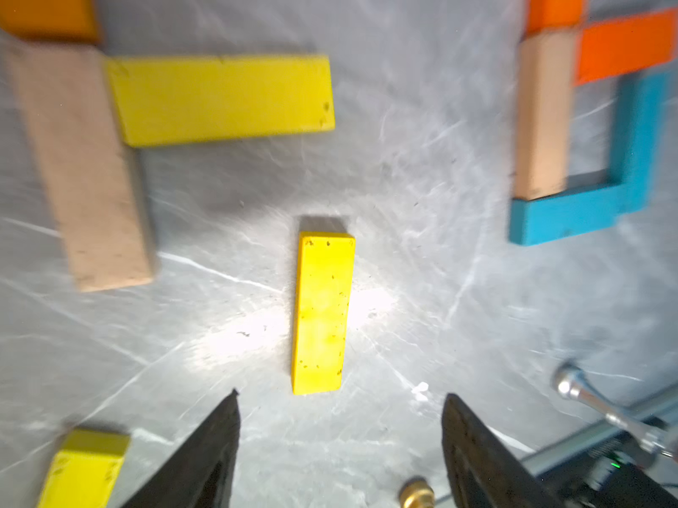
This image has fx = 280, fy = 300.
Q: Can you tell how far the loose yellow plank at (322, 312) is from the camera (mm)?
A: 161 mm.
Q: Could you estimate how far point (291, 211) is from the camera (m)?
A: 0.154 m.
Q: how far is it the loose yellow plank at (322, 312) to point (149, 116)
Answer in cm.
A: 11.6 cm.
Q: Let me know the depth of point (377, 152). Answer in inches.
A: 6.2 in.
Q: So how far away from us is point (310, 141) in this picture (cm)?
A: 14.7 cm.
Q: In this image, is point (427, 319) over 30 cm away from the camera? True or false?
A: False.
